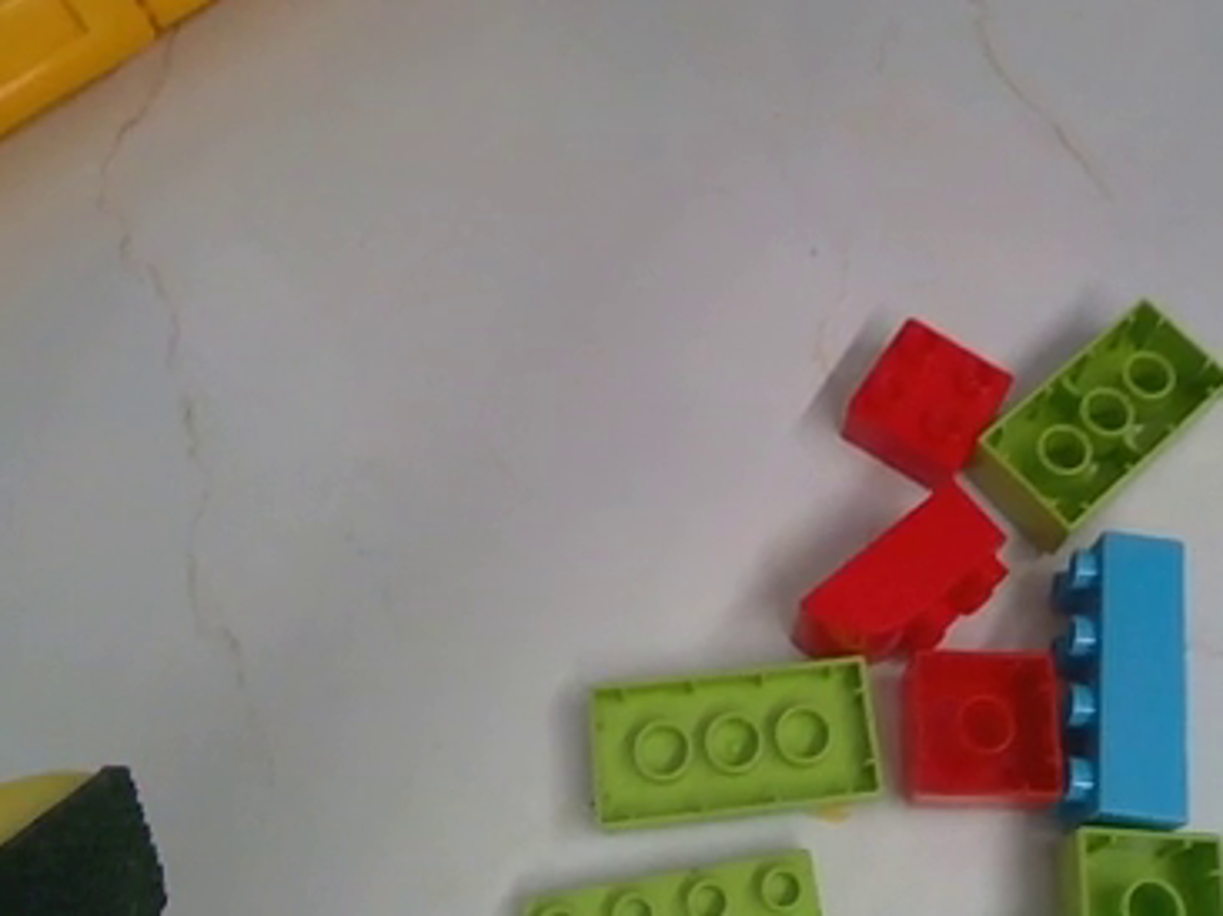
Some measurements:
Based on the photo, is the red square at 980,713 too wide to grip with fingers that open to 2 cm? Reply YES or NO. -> YES
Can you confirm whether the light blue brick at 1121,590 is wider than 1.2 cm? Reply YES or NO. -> YES
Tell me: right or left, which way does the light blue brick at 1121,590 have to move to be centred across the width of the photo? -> left
